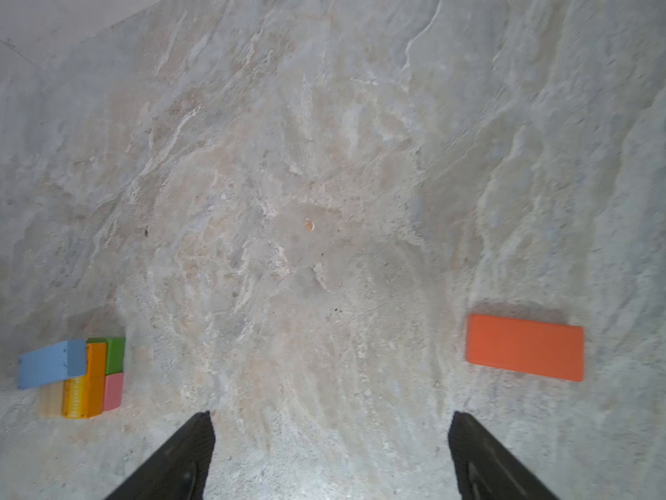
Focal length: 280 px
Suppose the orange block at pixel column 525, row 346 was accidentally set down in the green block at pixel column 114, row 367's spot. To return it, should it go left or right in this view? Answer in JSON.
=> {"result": "right"}
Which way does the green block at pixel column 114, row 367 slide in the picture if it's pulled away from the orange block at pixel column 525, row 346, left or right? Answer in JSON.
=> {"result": "left"}
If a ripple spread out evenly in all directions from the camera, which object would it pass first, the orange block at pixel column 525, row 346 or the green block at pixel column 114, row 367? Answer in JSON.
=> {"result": "the orange block"}
